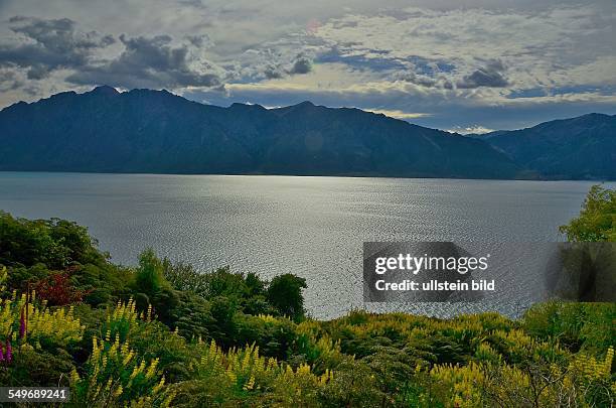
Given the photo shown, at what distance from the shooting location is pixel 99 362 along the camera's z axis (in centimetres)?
737

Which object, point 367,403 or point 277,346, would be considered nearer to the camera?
point 367,403

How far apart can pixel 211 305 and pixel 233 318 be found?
0.89 m

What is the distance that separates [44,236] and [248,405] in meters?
12.2

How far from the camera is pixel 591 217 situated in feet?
60.4

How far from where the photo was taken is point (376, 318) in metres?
17.6

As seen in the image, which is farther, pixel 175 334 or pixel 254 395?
pixel 175 334

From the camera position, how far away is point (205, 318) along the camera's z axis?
45.0ft

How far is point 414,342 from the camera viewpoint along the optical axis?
42.4 ft

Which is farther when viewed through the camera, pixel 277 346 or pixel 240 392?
pixel 277 346

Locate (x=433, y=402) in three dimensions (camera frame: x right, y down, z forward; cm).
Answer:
(176, 278, 719)

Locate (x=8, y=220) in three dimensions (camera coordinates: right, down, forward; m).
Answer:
(-9.51, 0.51, 16.27)

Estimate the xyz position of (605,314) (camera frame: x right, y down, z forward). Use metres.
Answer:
(8.27, 3.08, 14.24)

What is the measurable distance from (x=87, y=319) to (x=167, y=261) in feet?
56.4

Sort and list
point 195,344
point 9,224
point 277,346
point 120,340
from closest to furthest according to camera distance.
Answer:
point 120,340, point 195,344, point 277,346, point 9,224

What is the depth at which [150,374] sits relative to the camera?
696 centimetres

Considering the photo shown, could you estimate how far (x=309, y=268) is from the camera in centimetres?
6512

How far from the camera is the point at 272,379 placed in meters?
7.73

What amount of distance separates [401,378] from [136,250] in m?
70.3

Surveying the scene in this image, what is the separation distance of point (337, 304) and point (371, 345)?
35.2m

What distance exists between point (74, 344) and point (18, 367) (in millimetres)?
1459

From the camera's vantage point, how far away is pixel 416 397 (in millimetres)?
7184

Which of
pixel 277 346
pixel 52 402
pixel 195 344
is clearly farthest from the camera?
pixel 277 346
